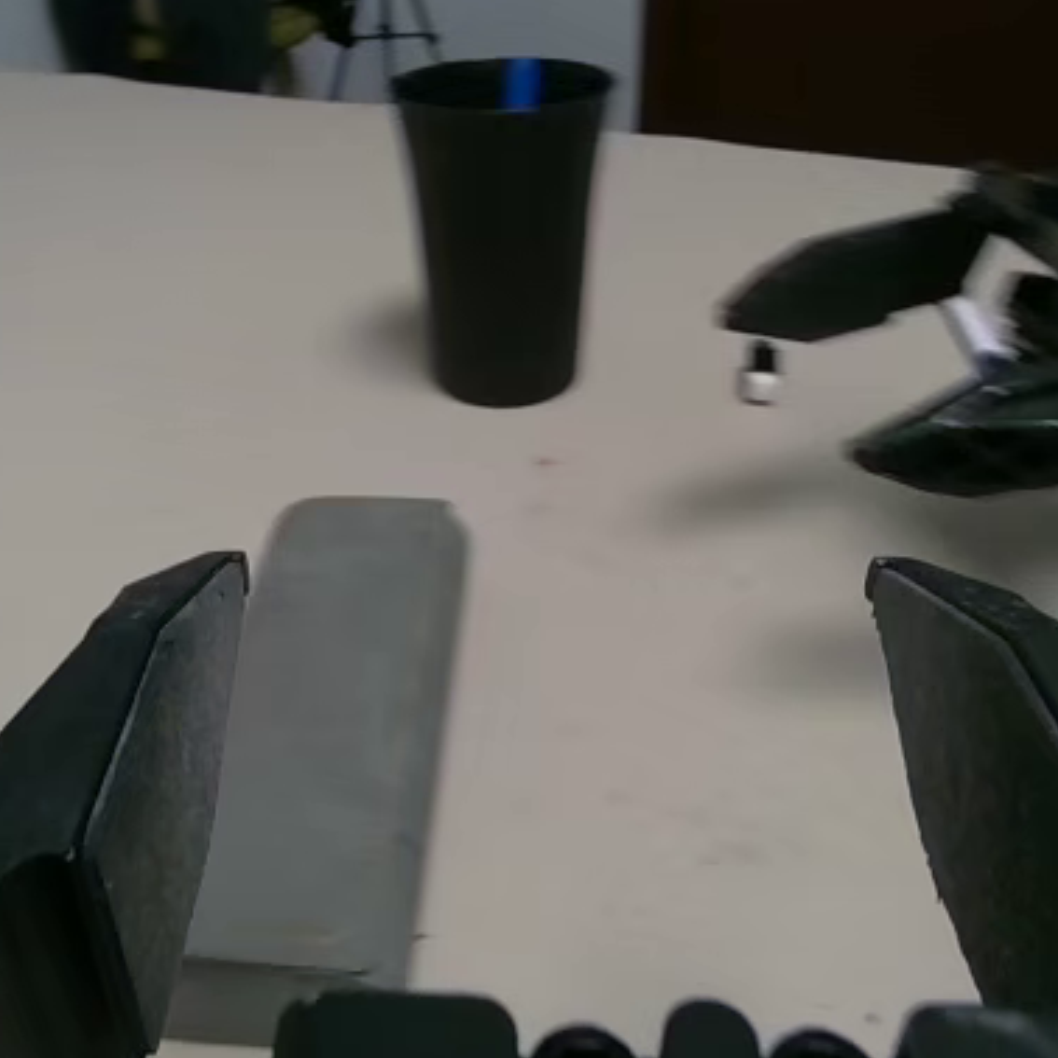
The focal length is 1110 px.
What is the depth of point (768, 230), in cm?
58.2
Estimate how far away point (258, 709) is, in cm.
25.7
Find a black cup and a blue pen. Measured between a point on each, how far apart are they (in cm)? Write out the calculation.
Black cup: pixel (502, 174), depth ≈ 37.1 cm
Blue pen: pixel (522, 68), depth ≈ 42.3 cm
Offset across the image ≈ 5.6 cm
Depth offset = 42.3 - 37.1 = 5.2 cm
Straight-line distance = sqrt(offset across the image^2 + depth offset^2) = sqrt(5.6^2 + 5.2^2) = 7.6 cm
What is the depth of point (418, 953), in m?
0.230
